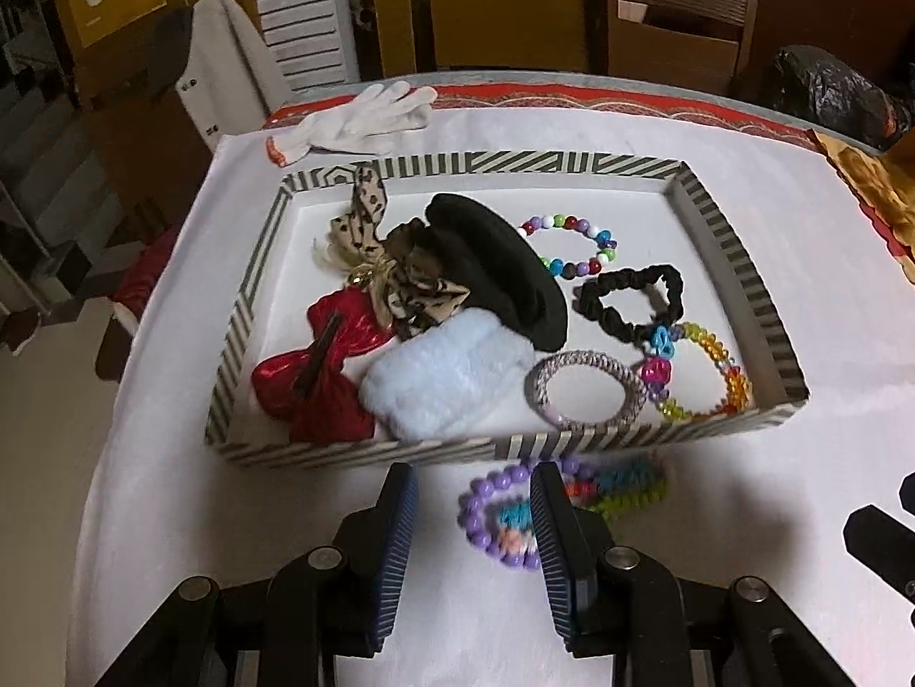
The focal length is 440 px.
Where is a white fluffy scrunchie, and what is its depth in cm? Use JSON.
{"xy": [433, 387], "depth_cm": 20.5}
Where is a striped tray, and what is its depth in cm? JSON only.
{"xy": [735, 287], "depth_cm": 26.6}
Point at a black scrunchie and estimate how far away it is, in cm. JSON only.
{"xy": [604, 283], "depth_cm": 27.1}
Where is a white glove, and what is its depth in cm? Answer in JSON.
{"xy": [358, 125], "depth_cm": 39.5}
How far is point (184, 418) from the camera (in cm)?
23.4
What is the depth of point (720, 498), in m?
0.21
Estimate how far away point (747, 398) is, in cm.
23.3
